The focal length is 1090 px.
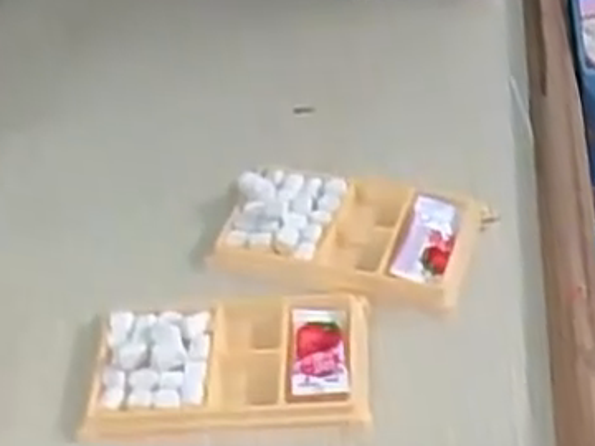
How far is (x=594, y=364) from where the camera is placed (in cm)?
50.4

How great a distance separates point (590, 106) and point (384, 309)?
0.211 meters

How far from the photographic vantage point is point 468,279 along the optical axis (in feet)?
1.814

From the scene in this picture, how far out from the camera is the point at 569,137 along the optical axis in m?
0.683

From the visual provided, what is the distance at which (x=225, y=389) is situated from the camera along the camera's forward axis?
53.7 cm

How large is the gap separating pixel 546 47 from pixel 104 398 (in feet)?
1.201

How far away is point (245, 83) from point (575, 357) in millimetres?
344

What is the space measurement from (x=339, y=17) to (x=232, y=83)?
8.9cm

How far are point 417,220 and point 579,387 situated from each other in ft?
0.416

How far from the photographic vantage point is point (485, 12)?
72.6 cm

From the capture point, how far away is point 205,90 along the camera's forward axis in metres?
0.762

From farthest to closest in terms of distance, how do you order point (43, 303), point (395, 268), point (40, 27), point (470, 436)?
1. point (40, 27)
2. point (43, 303)
3. point (395, 268)
4. point (470, 436)

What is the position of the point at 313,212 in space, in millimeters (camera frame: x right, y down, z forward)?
(9, -6, 597)

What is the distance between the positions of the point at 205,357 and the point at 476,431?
0.135 metres

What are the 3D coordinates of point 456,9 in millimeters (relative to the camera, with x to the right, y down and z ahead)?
(107, -143, 727)

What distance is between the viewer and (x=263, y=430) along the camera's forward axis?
0.508 metres

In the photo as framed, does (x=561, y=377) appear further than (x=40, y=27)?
No

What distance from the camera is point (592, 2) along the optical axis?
2.251 feet

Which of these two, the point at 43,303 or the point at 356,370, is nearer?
the point at 356,370

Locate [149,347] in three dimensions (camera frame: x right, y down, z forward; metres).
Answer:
(-0.072, 0.061, 0.536)

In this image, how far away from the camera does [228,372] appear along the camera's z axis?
53.6cm

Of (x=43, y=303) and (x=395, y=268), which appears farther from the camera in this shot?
(x=43, y=303)

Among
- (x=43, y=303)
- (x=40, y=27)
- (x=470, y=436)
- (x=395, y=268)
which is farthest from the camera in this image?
(x=40, y=27)
